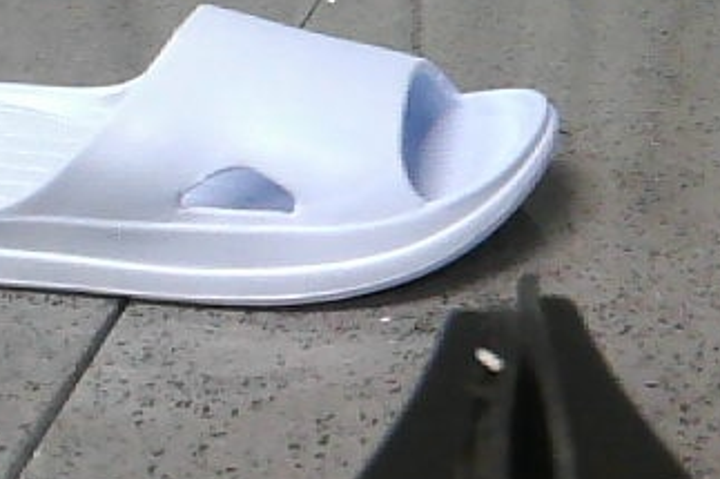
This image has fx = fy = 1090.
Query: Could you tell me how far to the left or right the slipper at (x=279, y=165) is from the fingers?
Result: Left 6.3cm
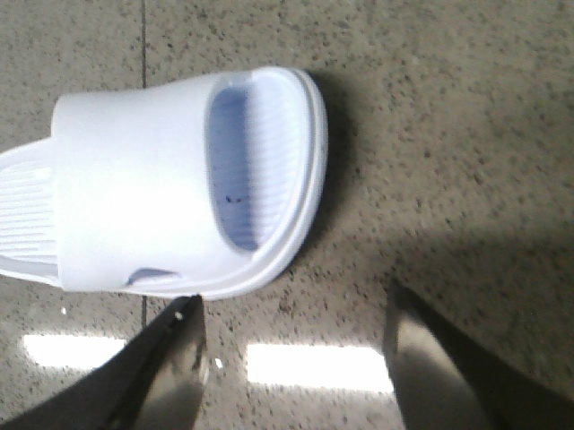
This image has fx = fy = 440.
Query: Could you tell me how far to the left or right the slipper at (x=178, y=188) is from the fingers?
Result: Left 4.8cm
